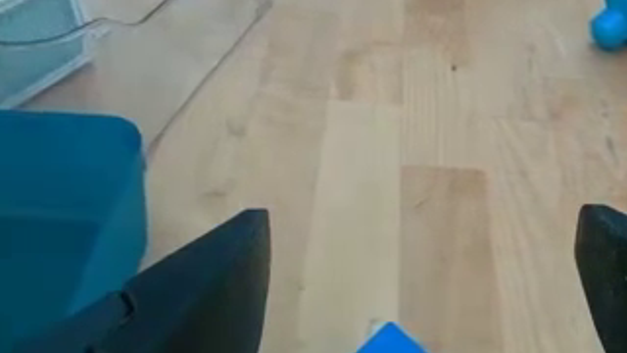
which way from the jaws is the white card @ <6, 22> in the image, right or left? left
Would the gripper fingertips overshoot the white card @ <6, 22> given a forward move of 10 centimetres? no
